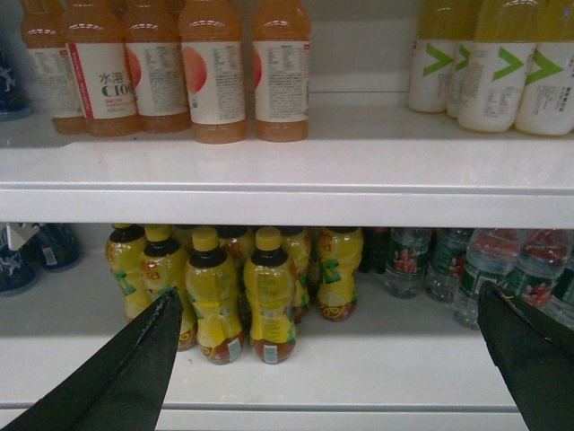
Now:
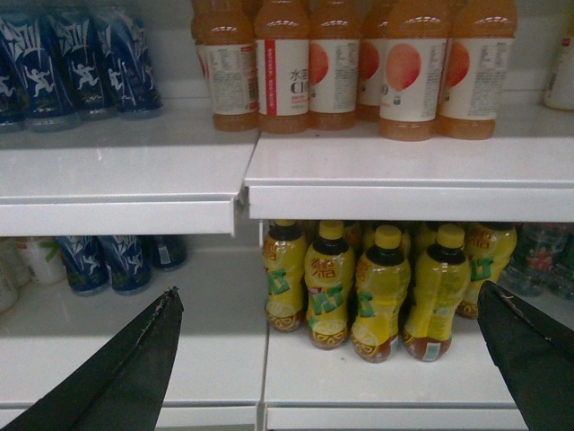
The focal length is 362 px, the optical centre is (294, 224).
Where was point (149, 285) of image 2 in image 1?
[30, 286]
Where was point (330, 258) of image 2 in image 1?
[154, 260]
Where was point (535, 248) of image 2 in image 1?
[399, 250]
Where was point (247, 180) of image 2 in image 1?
[1, 183]
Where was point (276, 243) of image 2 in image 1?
[112, 245]
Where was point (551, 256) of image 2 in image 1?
[413, 258]
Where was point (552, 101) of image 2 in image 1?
[411, 103]
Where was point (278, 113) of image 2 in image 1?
[95, 116]
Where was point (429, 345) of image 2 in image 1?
[265, 347]
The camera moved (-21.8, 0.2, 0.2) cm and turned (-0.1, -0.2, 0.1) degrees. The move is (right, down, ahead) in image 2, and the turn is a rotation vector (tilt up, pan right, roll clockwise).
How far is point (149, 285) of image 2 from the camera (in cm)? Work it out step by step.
Same point in image 1: (30, 286)
Lens distortion: small
With the camera's turn undone = (30, 286) rotated by (0.1, 0.2, -0.1) degrees = (32, 286)
Parallax in x = 32 - 149 = -117 px
Pixels from centre = 32 - 294 = -262 px
Depth = (focal length × move right - pixels from centre × move ahead) / parallax = (362 × (-21.8) - (-262) × 0.2) / (-117) = (-7891.6 - (-52.4)) / (-117) = -7839.2 / (-117) = 67.0 cm
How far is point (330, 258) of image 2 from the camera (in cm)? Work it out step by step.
Same point in image 1: (154, 260)
Lens distortion: small
With the camera's turn undone = (154, 260) rotated by (0.1, 0.2, -0.1) degrees = (156, 260)
Parallax in x = 156 - 330 = -174 px
Pixels from centre = 156 - 294 = -138 px
Depth = (focal length × move right - pixels from centre × move ahead) / parallax = (362 × (-21.8) - (-138) × 0.2) / (-174) = (-7891.6 - (-27.6)) / (-174) = -7864 / (-174) = 45.2 cm
